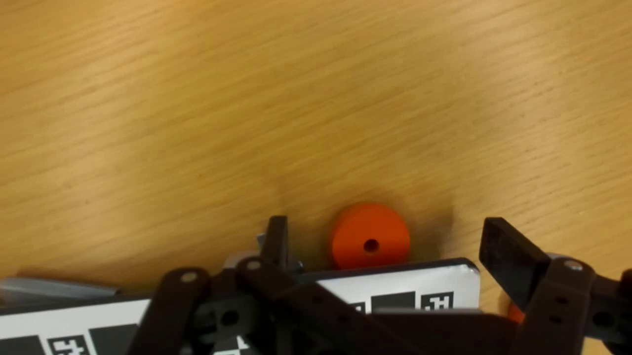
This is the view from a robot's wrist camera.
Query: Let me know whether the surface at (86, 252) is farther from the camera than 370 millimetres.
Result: no
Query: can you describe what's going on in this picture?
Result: a black robot gripper is reaching over a wooden surface with visible grain. near its fingers there's a round orange object with a small dark hole, beside a white board printed with black squares and markers. part of another orange thing peeks out by the right finger.
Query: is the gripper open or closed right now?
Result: it's open, with a wide gap between the two fingers.
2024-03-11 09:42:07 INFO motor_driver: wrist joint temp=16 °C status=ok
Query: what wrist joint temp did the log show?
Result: 16 °C
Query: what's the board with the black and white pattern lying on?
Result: the wooden surface
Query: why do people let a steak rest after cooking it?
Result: resting helps the meat hold onto its juices when you cut it.
